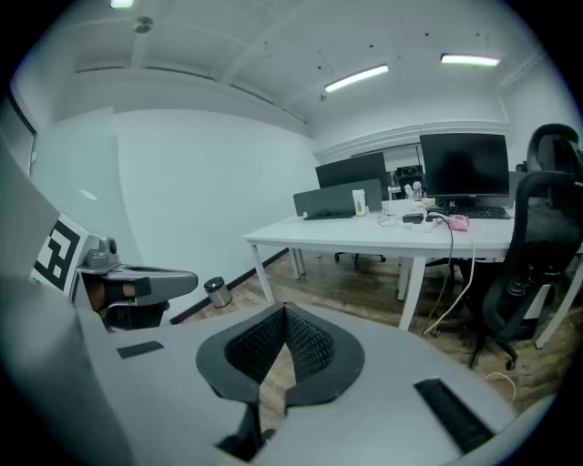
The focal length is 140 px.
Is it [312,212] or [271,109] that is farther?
[271,109]

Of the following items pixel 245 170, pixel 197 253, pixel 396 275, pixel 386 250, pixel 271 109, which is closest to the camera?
pixel 386 250

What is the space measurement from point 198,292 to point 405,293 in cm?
220.6

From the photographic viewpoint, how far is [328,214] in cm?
119.1

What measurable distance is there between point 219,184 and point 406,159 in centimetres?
416.6

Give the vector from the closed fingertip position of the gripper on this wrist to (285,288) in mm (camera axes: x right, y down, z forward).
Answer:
(-26, 608, 1453)

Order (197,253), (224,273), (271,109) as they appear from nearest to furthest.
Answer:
(197,253), (224,273), (271,109)

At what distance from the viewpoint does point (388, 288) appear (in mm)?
1128

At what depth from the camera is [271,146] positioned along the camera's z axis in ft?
7.603

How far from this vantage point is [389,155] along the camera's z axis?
286.0 centimetres

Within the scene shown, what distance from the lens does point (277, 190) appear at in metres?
2.392

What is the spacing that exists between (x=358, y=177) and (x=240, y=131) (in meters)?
1.894

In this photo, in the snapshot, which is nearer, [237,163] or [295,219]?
[295,219]

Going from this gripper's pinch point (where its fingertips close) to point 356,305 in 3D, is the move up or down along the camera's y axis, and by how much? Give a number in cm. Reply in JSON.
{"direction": "down", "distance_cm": 59.0}

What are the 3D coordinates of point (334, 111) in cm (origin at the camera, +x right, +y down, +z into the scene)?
(120.5, -315.5, 284.2)

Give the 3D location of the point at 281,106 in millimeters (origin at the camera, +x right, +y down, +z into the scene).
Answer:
(-168, -2873, 2535)

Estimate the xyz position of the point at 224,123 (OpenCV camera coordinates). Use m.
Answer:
(-0.932, -1.599, 1.618)

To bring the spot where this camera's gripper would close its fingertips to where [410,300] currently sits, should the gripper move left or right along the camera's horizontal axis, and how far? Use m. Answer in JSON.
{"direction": "right", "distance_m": 0.593}

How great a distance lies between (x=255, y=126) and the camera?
2.039 m

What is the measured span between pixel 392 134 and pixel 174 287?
3.970 meters

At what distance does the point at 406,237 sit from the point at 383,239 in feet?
0.341

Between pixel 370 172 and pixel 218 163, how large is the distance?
1759mm

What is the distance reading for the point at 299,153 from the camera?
2919mm

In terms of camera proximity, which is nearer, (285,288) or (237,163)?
(285,288)

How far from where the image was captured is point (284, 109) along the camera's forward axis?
2.632 meters

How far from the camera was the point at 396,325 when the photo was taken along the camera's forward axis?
0.756 m

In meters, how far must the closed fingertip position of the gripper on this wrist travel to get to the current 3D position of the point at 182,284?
0.121
